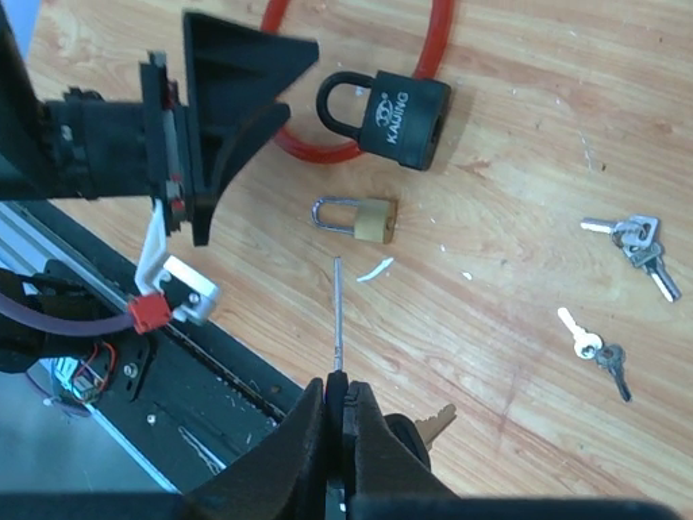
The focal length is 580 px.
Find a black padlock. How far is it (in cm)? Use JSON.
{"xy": [408, 101], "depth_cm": 37.0}
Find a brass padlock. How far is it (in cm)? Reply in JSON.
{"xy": [373, 226], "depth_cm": 40.8}
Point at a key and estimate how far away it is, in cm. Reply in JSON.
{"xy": [612, 355], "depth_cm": 33.4}
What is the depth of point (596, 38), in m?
0.341
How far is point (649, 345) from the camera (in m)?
0.326
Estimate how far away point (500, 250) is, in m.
0.373
